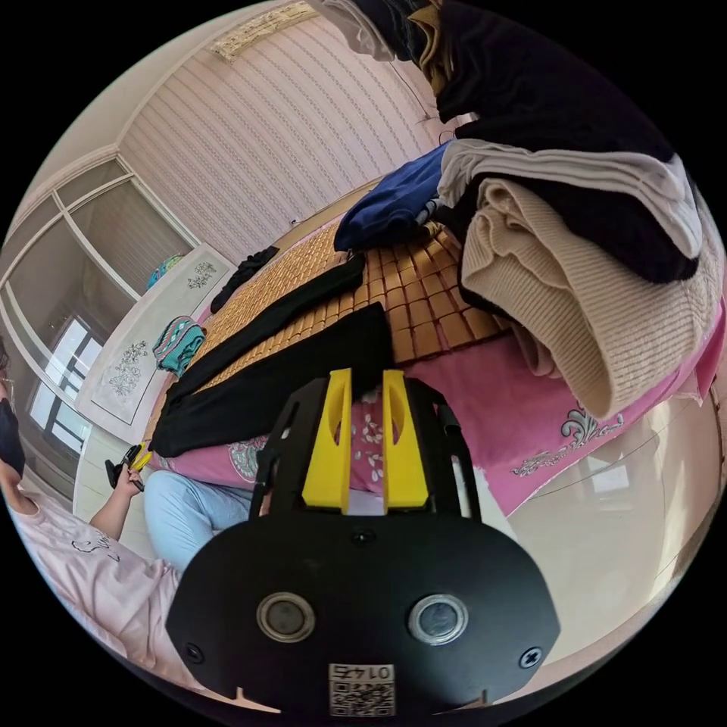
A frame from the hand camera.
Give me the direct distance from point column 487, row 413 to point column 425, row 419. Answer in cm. 6.8 centimeters
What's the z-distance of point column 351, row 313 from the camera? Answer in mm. 227 millimeters
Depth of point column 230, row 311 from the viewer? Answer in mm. 739 millimeters
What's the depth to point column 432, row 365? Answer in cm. 15.7 centimeters
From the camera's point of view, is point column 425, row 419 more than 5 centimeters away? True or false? True
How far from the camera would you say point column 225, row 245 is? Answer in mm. 1531 millimeters
